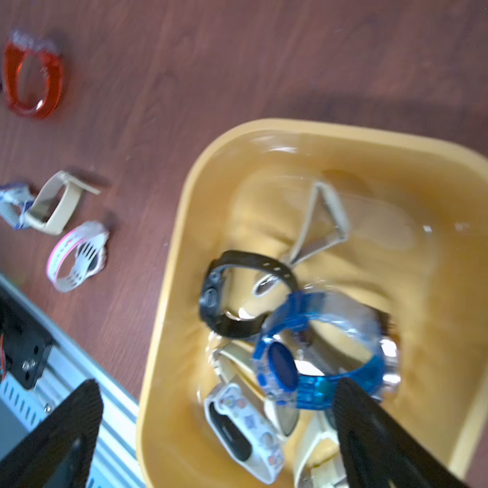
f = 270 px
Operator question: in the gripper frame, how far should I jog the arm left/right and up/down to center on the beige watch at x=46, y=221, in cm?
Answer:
Left by 18.4 centimetres, then down by 2.4 centimetres.
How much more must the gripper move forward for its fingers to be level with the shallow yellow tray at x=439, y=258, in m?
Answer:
0.087 metres.
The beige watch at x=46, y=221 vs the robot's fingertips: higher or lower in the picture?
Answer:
Higher.
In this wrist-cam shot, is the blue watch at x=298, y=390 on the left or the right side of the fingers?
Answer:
Right.
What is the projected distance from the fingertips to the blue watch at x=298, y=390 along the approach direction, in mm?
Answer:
53 millimetres.
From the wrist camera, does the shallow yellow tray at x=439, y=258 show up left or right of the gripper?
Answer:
Right.
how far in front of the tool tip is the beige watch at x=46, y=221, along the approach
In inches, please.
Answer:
8.0 inches.
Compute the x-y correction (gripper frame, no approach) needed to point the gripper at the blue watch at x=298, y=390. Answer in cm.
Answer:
Right by 4.9 centimetres, then down by 6.9 centimetres.
